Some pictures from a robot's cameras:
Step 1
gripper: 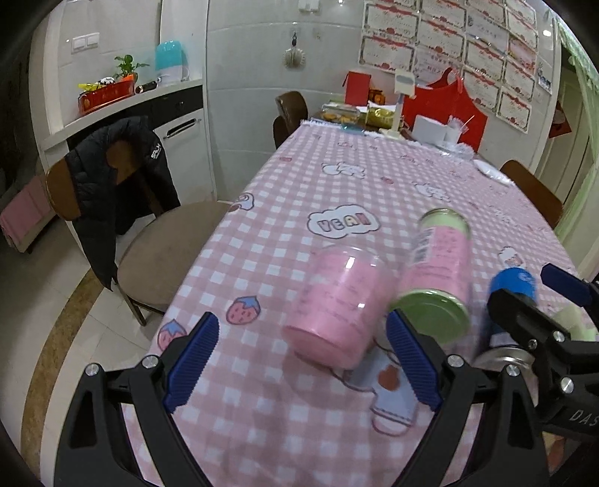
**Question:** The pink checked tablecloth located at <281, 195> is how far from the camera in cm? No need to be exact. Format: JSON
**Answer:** {"estimate_cm": 31}

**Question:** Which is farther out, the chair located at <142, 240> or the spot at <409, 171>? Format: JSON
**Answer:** {"estimate": "chair located at <142, 240>"}

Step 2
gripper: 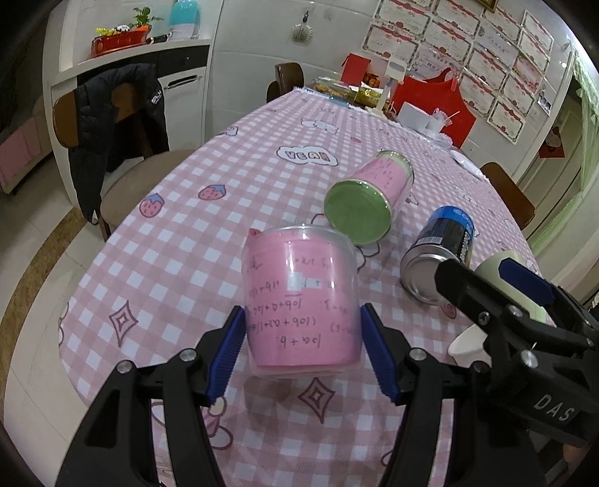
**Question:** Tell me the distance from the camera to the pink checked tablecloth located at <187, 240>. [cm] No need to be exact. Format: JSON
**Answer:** {"estimate_cm": 18}

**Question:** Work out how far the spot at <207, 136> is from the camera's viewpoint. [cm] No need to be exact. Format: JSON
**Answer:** {"estimate_cm": 135}

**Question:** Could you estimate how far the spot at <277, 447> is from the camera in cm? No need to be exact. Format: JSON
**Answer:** {"estimate_cm": 10}

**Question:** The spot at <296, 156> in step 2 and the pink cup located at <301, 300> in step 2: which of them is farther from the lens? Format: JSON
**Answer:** {"estimate": "spot at <296, 156> in step 2"}

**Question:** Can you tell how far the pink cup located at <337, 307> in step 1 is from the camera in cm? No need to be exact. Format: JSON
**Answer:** {"estimate_cm": 13}

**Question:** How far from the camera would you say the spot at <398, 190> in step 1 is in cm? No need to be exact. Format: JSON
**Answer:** {"estimate_cm": 36}

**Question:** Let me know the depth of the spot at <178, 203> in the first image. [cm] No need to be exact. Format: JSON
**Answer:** {"estimate_cm": 81}

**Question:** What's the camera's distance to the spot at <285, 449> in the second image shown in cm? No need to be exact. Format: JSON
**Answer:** {"estimate_cm": 10}

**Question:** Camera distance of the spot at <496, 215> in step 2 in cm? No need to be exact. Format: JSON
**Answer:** {"estimate_cm": 46}

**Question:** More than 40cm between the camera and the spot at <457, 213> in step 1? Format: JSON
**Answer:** {"estimate": false}

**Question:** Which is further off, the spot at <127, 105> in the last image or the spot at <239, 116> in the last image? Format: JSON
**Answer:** {"estimate": "spot at <239, 116> in the last image"}

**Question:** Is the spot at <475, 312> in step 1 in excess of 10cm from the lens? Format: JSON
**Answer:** {"estimate": true}

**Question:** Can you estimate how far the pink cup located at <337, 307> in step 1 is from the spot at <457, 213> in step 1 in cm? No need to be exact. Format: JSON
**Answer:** {"estimate_cm": 18}

